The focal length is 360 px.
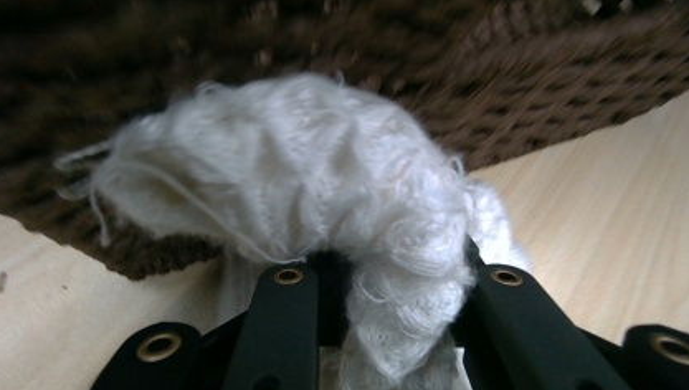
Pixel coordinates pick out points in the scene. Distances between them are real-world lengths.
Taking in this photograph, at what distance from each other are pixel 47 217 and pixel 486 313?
0.087 meters

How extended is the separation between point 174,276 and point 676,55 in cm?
19.4

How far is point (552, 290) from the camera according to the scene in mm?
144

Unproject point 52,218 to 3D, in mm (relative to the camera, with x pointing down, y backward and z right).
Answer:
(5, -73, -60)

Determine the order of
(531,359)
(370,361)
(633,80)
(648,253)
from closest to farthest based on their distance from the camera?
(531,359)
(370,361)
(633,80)
(648,253)

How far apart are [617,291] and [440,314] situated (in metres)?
0.124

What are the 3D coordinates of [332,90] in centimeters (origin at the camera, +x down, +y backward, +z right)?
(-1.8, -6.2, -0.2)

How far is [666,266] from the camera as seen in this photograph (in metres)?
0.154

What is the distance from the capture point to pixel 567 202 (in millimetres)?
160

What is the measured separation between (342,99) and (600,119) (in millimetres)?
154

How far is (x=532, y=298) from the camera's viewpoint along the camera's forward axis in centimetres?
6.6

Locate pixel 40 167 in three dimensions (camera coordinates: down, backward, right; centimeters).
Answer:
(-0.5, -6.2, -5.3)

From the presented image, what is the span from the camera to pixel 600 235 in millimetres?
156

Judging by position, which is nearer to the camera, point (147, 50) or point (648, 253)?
point (147, 50)

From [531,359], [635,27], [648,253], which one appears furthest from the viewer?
[648,253]

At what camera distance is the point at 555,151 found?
0.559ft

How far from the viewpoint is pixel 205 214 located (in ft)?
0.205

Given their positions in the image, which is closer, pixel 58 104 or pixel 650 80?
pixel 58 104

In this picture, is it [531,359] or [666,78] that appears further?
[666,78]

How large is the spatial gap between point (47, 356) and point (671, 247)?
246 millimetres

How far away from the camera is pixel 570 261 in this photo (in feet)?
0.490

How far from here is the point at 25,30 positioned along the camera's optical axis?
0.046m

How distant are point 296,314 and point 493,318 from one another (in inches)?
1.34
